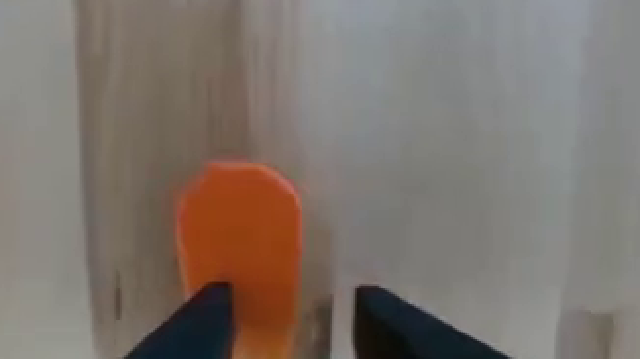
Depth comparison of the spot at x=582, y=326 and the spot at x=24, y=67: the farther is the spot at x=582, y=326.
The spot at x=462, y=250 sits 12 centimetres from the camera.
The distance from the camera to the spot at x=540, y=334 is 12 centimetres.
